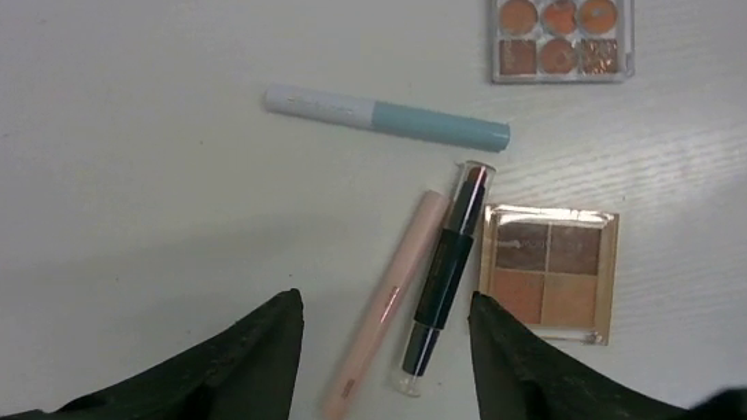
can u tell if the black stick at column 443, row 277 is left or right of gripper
Right, that's it.
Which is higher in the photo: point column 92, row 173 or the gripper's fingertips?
In the photo, point column 92, row 173 appears higher than the gripper's fingertips.
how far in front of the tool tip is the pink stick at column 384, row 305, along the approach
I'd say 0.069 meters.
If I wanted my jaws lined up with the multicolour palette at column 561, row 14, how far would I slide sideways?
0.086 meters to the right, more or less.
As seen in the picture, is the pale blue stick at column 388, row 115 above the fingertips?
Yes.
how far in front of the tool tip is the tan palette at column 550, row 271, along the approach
0.080 meters.
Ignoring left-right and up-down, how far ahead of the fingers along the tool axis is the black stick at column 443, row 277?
0.075 meters or so.
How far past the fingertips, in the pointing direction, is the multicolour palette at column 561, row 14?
Roughly 0.180 meters ahead of the tips.
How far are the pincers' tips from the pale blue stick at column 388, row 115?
Around 0.145 meters to the pale blue stick at column 388, row 115.
